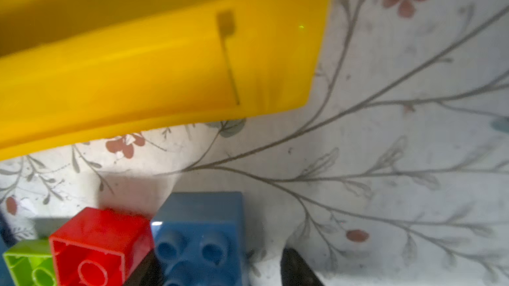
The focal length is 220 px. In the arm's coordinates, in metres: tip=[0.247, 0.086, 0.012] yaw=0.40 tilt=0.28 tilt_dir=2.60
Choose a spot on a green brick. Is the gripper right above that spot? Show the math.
Green brick: pixel (28, 257)
Spot straight below the gripper: (227, 261)
Offset right in the picture ≈ -0.103 m
Offset up in the picture ≈ -0.013 m
Picture right, in the arm's axes = (cos(yaw), sin(yaw)) = (cos(0.40), sin(0.40)) = (0.921, 0.389)
Picture up, in the arm's axes = (-sin(yaw), cos(yaw)) = (-0.389, 0.921)
Move = offset right × picture right + offset up × picture up = -0.103 × (0.921, 0.389) + (-0.013) × (-0.389, 0.921) = (-0.090, -0.052) m
New position = tip + move = (0.247, 0.086) + (-0.090, -0.052) = (0.157, 0.034) m
Distance to move = √((-0.090)² + (-0.052)²) = 0.104 m
Lined up (within 0.02 m)? 0.104 ≥ 0.02, so no
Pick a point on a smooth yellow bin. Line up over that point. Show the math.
Smooth yellow bin: pixel (34, 79)
Spot straight below the gripper: (227, 261)
Offset right in the picture ≈ -0.033 m
Offset up in the picture ≈ 0.071 m
Picture right, in the arm's axes = (cos(yaw), sin(yaw)) = (cos(0.40), sin(0.40)) = (0.921, 0.389)
Picture up, in the arm's axes = (-sin(yaw), cos(yaw)) = (-0.389, 0.921)
Move = offset right × picture right + offset up × picture up = -0.033 × (0.921, 0.389) + 0.071 × (-0.389, 0.921) = (-0.058, 0.053) m
New position = tip + move = (0.247, 0.086) + (-0.058, 0.053) = (0.189, 0.139) m
Distance to move = √((-0.058)² + 0.053²) = 0.079 m
Already lined up (within 0.02 m)? 0.079 ≥ 0.02, so no
